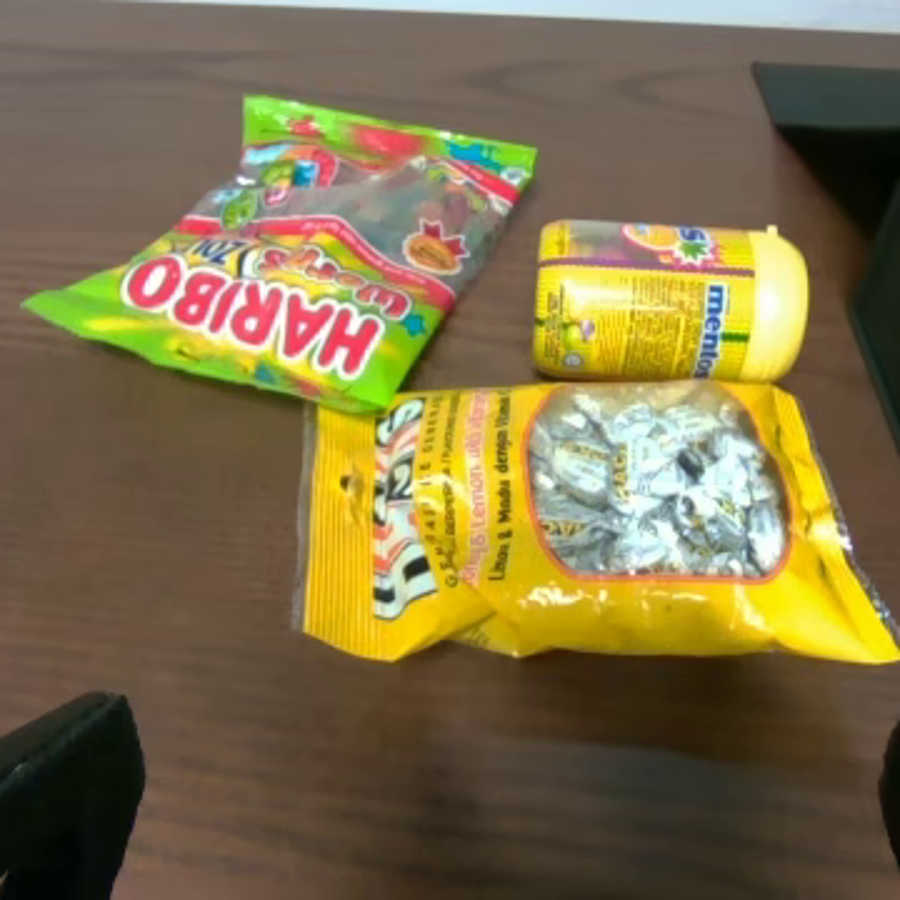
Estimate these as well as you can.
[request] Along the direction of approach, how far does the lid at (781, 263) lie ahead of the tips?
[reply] In the pointing direction, the distance still to close between the jaws and the lid at (781, 263) is 20.2 cm.
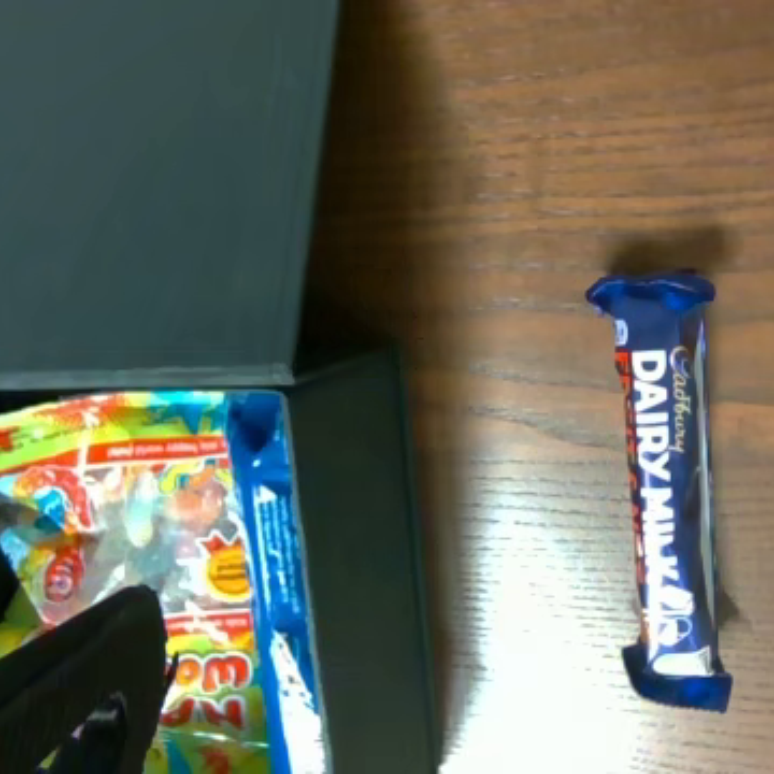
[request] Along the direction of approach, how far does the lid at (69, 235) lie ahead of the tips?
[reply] In the pointing direction, the distance still to close between the jaws and the lid at (69, 235) is 14.5 cm.
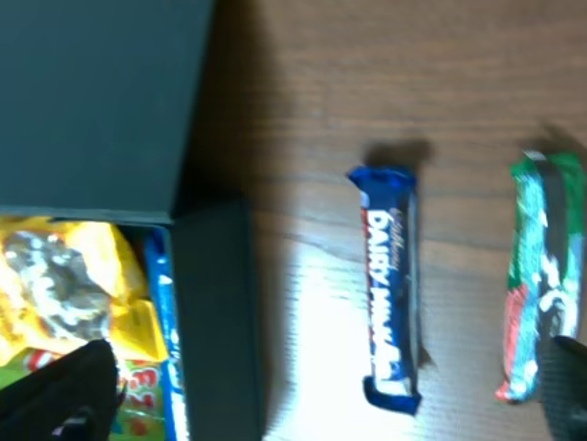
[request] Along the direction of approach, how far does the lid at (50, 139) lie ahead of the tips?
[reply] In the pointing direction, the distance still to close between the jaws and the lid at (50, 139) is 16.4 cm.
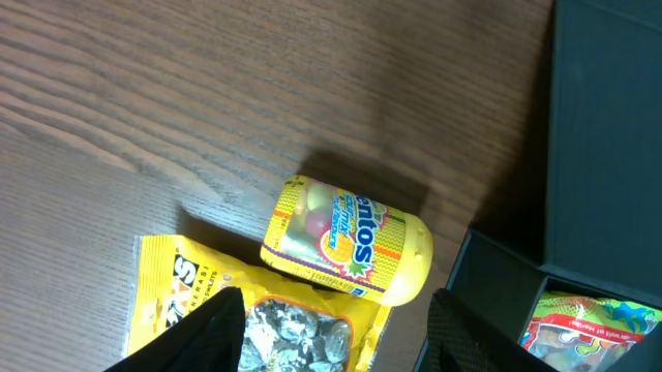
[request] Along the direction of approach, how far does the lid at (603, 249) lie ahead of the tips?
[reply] In the pointing direction, the distance still to close between the jaws and the lid at (603, 249) is 6.4 cm.
